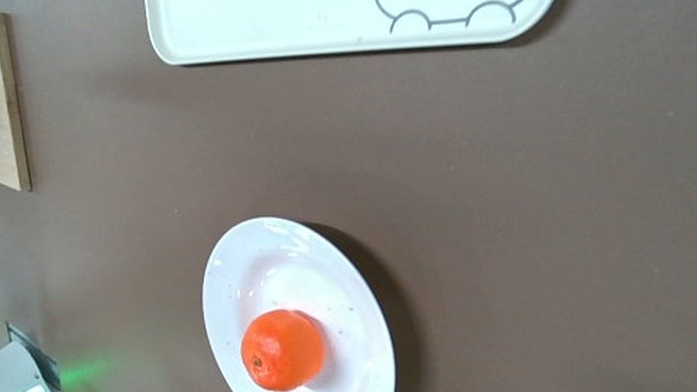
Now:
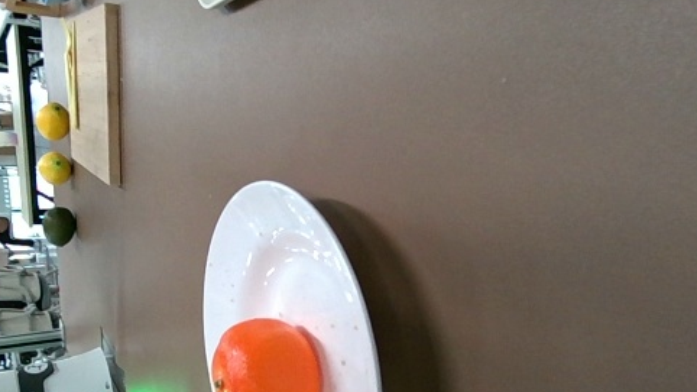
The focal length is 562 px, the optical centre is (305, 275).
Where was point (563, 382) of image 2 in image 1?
[499, 329]
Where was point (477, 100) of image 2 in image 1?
[436, 175]
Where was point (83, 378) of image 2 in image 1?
[10, 374]
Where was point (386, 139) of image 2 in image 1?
[367, 189]
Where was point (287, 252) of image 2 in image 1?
[280, 260]
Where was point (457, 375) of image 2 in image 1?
[432, 332]
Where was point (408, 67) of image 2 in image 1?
[382, 146]
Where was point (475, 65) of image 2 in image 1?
[433, 155]
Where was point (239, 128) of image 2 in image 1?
[210, 160]
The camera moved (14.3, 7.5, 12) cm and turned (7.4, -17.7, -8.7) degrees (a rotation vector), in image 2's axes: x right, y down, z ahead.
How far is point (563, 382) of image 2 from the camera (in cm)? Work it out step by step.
Match in image 1: (499, 329)
Lens distortion: small
Without the rotation = (499, 329) rotated by (-7.4, 17.7, 8.7) degrees = (713, 471)
Parallax in x = 713 - 563 = 150 px
Pixels from centre = 713 - 305 = 408 px
Depth = (focal length * move right - pixels from centre * move ahead) / parallax = (562 * 14.3 - 408 * 12) / 150 = (8036.6 - 4896) / 150 = 3140.6 / 150 = 20.9 cm
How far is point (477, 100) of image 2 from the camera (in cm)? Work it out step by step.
Match in image 1: (436, 175)
Lens distortion: small
Without the rotation = (436, 175) rotated by (-7.4, 17.7, 8.7) degrees = (647, 278)
Parallax in y = 278 - 100 = 178 px
Pixels from centre = 278 - 275 = 3 px
Depth = (focal length * move down - pixels from centre * move ahead) / parallax = (562 * 7.5 - 3 * 12) / 178 = (4215 - 36) / 178 = 4179 / 178 = 23.5 cm
